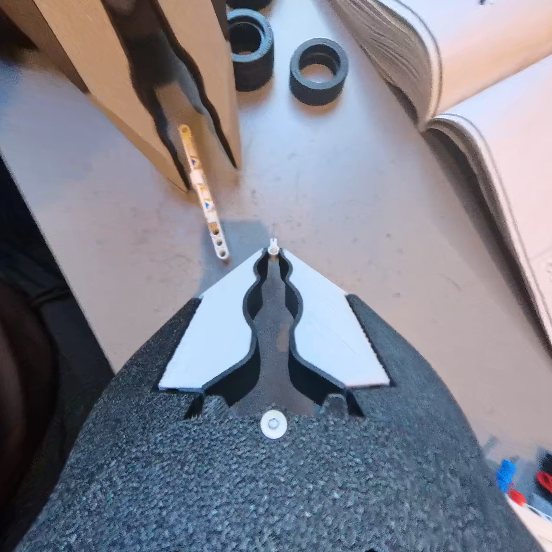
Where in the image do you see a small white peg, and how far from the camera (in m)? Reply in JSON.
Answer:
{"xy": [273, 245], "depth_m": 0.148}

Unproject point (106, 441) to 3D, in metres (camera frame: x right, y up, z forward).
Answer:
(-0.038, -0.037, 0.052)

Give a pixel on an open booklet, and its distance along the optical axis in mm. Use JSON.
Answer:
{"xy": [448, 89], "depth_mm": 154}

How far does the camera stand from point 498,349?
15.7cm

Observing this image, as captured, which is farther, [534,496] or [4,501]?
[4,501]

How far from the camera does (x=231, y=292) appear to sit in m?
0.099

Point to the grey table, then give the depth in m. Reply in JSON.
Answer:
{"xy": [343, 194], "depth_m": 0.170}

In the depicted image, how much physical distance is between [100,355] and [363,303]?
0.911 ft

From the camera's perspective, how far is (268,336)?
15.8 centimetres

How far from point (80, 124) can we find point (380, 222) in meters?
0.237

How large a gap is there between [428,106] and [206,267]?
0.188 m

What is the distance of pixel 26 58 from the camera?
182 millimetres

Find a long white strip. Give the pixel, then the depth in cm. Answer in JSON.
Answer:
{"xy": [206, 191], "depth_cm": 16.1}

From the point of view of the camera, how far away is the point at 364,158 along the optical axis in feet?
0.566

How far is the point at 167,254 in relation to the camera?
6.50 inches

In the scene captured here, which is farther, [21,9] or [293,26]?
[293,26]

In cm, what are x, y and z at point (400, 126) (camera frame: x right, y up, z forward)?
(9.4, 11.3, 17.5)

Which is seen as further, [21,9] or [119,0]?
[119,0]

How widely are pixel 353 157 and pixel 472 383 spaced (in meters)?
0.177

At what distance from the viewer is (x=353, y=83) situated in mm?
179

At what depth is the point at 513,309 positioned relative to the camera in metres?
0.160
